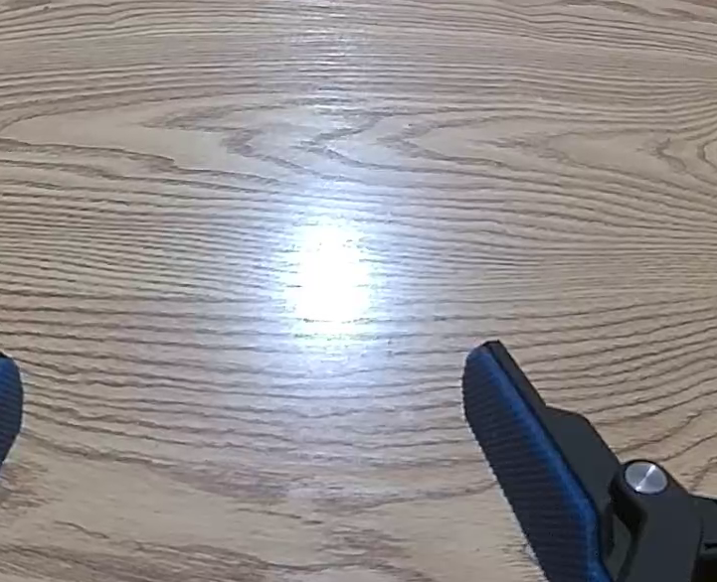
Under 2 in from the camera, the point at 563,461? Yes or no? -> No
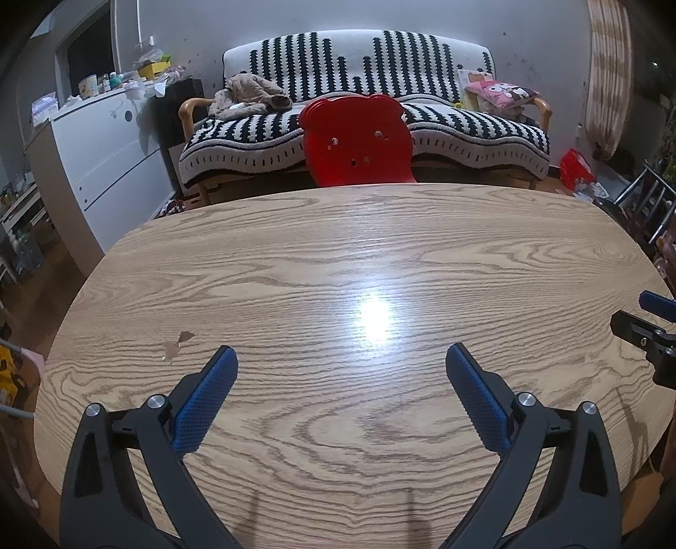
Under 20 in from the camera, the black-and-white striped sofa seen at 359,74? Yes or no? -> No
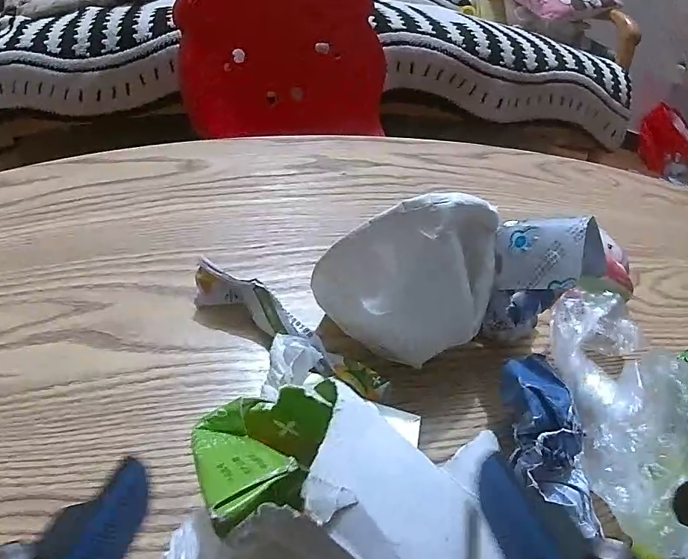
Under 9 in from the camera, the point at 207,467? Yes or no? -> Yes
